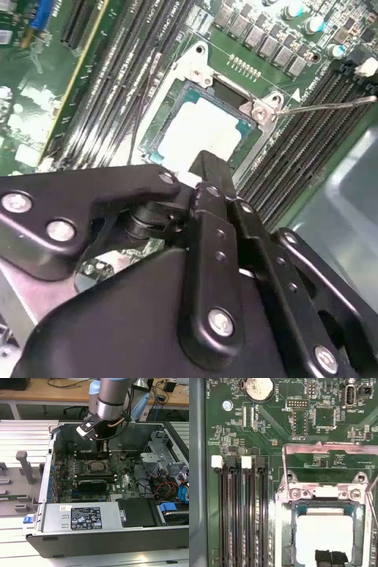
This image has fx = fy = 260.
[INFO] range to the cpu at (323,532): 20.3 cm
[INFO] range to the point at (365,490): 20.4 cm
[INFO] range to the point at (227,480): 20.8 cm
